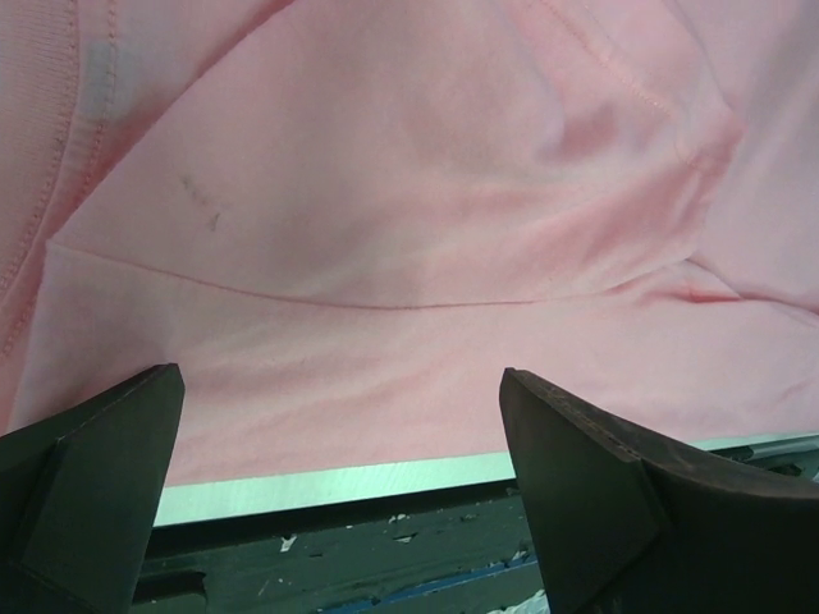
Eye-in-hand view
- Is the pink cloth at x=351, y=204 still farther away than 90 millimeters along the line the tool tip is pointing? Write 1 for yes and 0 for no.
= 0
